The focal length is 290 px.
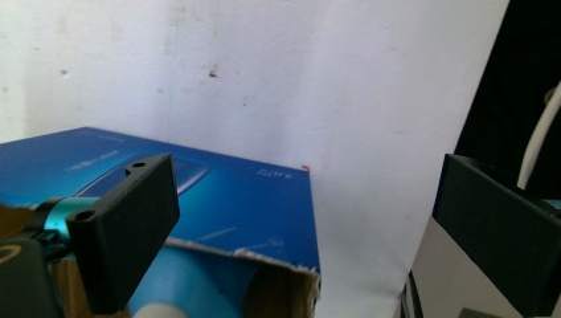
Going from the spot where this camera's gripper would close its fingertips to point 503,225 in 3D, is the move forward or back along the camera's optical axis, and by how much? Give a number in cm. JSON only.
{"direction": "back", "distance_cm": 4.0}

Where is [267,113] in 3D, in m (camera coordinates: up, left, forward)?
(0.046, 0.011, 0.291)

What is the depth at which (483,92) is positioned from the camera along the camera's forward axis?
1.220ft

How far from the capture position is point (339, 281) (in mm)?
339

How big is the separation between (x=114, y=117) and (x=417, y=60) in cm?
31.1

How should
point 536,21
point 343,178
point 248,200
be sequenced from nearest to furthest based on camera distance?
point 248,200 < point 343,178 < point 536,21

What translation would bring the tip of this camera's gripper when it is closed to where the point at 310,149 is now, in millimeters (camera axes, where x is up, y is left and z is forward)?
(16, -22, 187)

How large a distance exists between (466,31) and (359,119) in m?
0.125

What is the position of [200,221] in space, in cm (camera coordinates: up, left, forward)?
(-3.8, 4.6, 16.9)

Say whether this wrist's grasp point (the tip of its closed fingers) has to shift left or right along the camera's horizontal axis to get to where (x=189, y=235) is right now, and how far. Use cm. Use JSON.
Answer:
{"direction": "left", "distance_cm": 5.9}

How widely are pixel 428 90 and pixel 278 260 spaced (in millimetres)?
229

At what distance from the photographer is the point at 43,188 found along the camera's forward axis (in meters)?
0.170

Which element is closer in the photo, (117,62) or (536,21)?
(117,62)

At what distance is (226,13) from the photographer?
0.269 m

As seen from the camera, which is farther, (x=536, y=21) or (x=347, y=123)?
(x=536, y=21)

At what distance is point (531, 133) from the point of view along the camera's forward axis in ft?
1.216

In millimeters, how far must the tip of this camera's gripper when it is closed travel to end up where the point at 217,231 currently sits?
77

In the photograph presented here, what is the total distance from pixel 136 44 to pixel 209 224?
0.694 ft

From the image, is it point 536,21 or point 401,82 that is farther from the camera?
point 536,21

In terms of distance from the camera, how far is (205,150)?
0.997 feet

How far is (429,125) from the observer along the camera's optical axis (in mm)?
288

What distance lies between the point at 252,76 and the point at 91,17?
164mm

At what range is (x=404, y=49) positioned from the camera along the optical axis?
271mm

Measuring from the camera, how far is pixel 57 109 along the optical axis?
301 millimetres

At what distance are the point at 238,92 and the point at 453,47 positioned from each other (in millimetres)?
209

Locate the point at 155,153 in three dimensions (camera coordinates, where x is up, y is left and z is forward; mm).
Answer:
(5, 116, 268)

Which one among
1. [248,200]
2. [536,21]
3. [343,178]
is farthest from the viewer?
[536,21]
